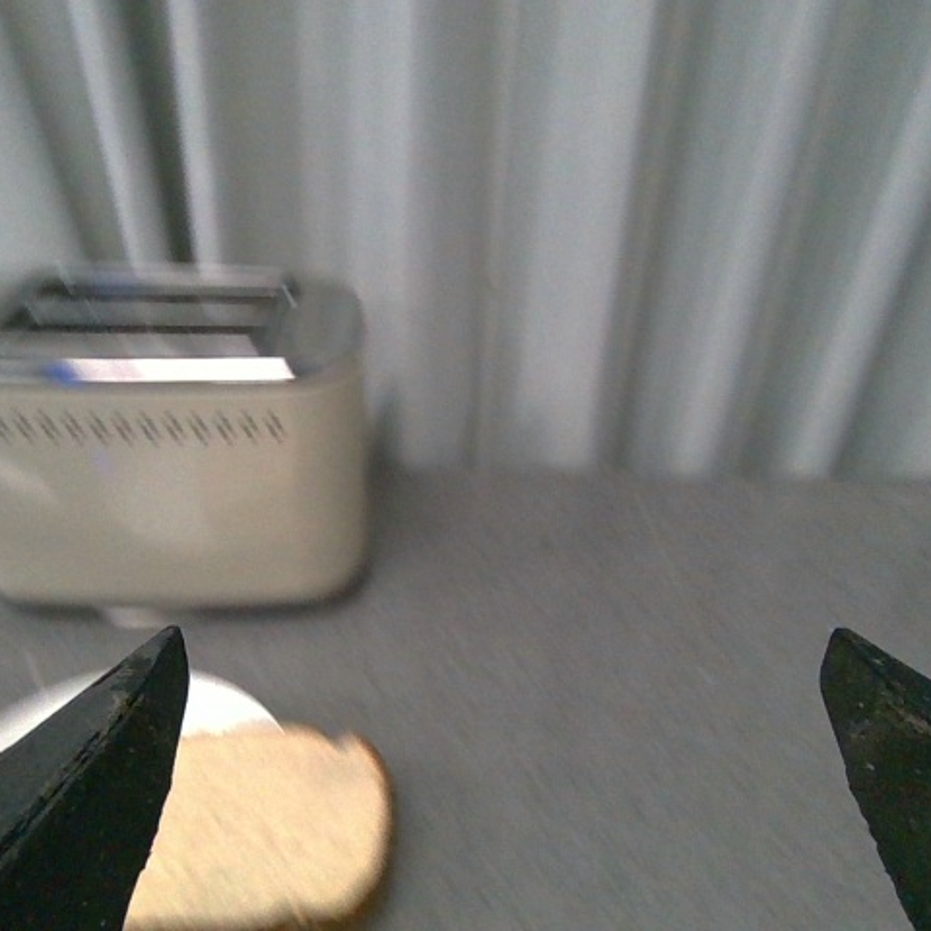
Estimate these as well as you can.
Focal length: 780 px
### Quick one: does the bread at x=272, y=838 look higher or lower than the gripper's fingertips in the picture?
Lower

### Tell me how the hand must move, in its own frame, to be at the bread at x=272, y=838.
7.8 centimeters to the left, 24.5 centimeters down, 14.1 centimeters forward

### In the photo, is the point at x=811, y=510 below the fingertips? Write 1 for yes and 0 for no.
0

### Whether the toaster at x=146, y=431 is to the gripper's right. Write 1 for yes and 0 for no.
0

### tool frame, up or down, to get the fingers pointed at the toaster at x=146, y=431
Down

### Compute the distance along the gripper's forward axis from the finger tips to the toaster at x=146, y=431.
About 29.6 centimeters

